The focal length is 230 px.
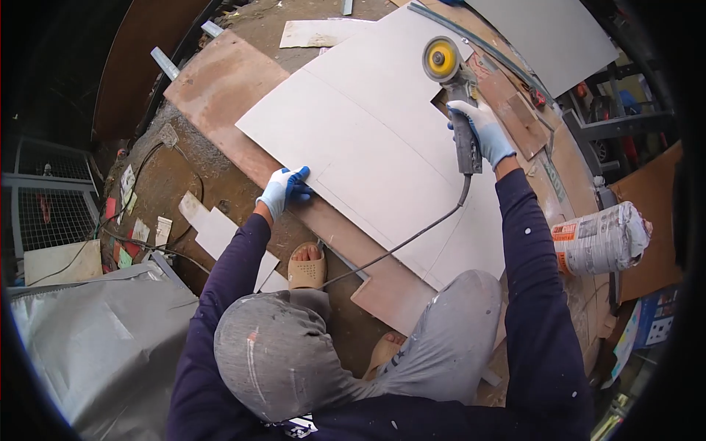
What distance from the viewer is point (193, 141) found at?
665 mm

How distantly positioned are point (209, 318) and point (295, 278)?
387 millimetres

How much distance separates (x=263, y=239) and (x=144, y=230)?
2.352ft

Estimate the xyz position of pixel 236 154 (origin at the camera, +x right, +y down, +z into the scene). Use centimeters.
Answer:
(-30.7, -17.0, 57.5)

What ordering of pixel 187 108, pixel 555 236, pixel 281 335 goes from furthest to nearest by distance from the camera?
pixel 555 236
pixel 187 108
pixel 281 335

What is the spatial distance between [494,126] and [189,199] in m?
0.889

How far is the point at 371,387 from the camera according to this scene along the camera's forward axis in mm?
349

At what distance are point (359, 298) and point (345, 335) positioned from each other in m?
0.204

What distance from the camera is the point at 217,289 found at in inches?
11.44

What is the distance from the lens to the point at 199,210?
666mm

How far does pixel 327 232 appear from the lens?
22.78 inches

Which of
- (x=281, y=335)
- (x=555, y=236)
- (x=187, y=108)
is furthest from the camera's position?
(x=555, y=236)

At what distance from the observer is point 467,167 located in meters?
0.386

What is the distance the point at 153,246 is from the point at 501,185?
1106mm

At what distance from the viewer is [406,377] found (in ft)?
1.121

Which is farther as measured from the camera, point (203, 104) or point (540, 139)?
point (540, 139)

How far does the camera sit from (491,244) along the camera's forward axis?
62.2 cm

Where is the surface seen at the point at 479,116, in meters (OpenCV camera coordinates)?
(0.240, -0.175, 0.322)

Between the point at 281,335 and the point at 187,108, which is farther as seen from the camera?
the point at 187,108

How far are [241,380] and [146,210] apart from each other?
2.928 ft

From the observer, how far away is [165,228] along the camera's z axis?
0.660m

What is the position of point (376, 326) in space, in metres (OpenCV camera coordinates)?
(0.109, 0.381, 0.701)
